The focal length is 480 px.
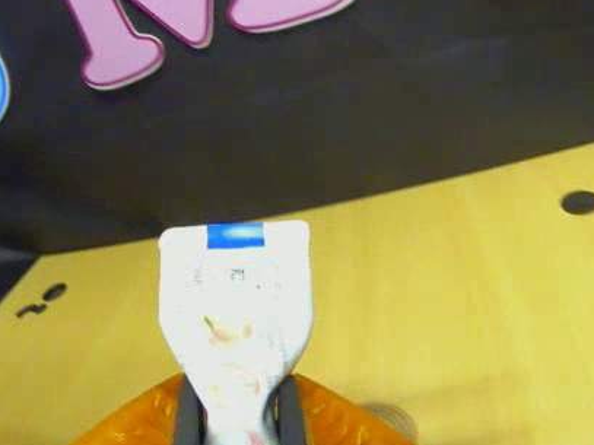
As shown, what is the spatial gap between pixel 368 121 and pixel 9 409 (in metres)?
0.697

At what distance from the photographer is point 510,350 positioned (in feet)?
1.334

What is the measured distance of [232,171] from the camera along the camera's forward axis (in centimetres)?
68.7

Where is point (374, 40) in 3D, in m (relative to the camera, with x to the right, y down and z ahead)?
(0.101, -0.249, 0.529)

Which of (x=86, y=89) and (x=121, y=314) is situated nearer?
(x=86, y=89)

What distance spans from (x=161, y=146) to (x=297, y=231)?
561mm

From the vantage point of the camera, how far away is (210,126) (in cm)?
62.5

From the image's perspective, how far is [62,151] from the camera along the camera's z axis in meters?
0.655

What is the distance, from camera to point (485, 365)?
40.4 cm

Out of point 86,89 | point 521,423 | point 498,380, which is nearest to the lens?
point 521,423

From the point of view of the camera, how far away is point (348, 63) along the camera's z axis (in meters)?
0.553

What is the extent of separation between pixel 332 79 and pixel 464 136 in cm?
21.4

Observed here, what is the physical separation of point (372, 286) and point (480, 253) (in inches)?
5.49

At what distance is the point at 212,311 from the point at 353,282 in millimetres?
462

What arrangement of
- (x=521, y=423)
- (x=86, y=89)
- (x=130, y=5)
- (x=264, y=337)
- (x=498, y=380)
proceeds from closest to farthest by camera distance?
(x=264, y=337)
(x=521, y=423)
(x=498, y=380)
(x=130, y=5)
(x=86, y=89)

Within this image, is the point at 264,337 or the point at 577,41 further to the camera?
the point at 577,41

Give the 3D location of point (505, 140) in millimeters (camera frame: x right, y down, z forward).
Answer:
(309, -127, 630)

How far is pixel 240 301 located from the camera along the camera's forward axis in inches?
5.24

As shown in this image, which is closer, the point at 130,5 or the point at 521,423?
the point at 521,423

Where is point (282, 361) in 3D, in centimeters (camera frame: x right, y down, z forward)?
(-0.3, 4.5, 12.9)

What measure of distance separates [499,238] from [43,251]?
82.1cm

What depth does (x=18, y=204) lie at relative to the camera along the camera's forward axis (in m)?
0.740

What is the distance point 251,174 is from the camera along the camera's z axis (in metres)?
0.690
